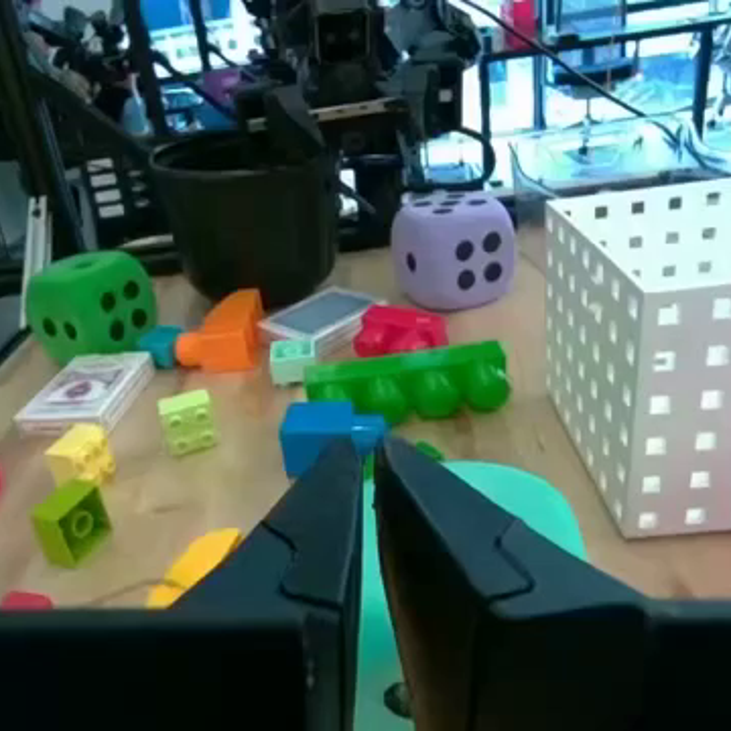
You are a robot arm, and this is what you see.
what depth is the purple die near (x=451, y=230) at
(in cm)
52.5 centimeters.
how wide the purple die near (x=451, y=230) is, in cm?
The purple die near (x=451, y=230): about 10.0 centimeters.
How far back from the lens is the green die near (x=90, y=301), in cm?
Estimated at 52.3 centimeters.
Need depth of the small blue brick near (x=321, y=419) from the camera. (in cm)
Estimated at 37.4 centimeters.
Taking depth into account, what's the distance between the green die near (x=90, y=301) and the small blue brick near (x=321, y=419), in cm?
Around 24.9 centimeters, point to point.
